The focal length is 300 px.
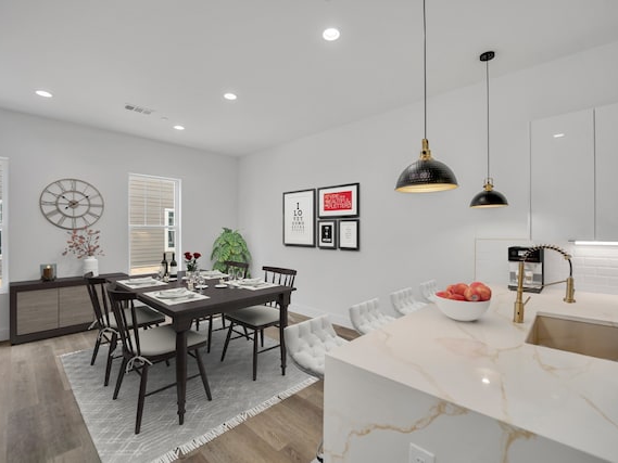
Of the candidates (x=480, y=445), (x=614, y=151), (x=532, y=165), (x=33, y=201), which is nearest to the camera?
(x=480, y=445)

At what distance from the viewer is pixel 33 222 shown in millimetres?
4002

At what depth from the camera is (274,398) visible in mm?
2522

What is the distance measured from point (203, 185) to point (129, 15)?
369 centimetres

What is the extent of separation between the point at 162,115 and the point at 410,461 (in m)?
4.42

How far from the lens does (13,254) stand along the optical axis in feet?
12.7

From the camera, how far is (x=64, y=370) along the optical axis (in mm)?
2971

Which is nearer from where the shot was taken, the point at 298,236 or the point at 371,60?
the point at 371,60

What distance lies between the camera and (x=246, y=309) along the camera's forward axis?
3426mm

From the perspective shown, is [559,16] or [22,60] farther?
[22,60]

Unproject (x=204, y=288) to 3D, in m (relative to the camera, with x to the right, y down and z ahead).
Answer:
(-1.05, 0.58, 3.05)

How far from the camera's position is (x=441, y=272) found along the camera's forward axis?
3367mm

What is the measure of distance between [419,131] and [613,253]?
82.4 inches

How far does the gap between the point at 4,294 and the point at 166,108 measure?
312 centimetres

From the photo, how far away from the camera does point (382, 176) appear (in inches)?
154

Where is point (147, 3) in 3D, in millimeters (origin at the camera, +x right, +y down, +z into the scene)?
(-1098, -1547, 2049)

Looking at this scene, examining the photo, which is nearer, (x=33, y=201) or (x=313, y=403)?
(x=313, y=403)

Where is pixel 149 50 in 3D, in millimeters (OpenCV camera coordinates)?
(-1356, -1540, 2565)

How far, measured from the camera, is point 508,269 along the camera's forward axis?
2.87 m

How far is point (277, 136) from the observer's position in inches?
192

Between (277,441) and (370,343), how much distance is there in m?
1.25

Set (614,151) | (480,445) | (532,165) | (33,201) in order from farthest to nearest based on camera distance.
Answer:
1. (33,201)
2. (532,165)
3. (614,151)
4. (480,445)

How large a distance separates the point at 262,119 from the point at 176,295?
267 centimetres
